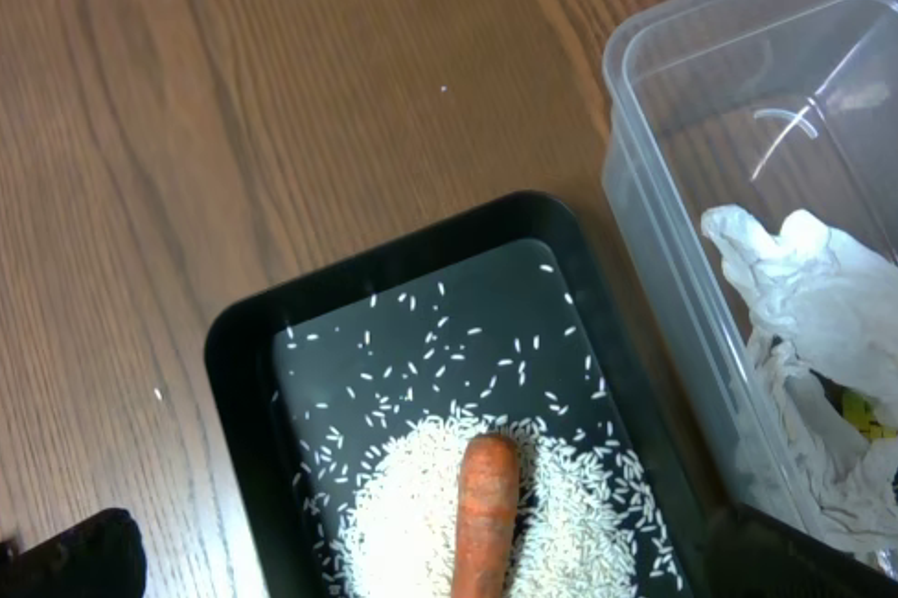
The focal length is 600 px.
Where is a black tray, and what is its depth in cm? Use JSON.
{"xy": [481, 253], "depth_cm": 31.0}
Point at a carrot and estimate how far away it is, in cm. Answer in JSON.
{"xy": [490, 477], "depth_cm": 26.6}
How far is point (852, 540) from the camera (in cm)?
22.8
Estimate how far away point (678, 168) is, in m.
0.30
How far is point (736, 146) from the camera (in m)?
0.30
